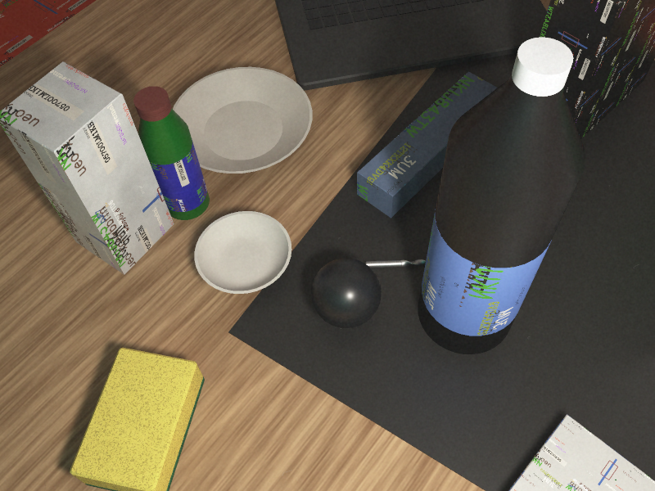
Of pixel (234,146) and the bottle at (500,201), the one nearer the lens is the bottle at (500,201).
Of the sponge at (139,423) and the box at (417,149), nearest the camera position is the sponge.
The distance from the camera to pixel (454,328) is 57.2 centimetres.
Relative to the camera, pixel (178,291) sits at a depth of 65.3 centimetres.
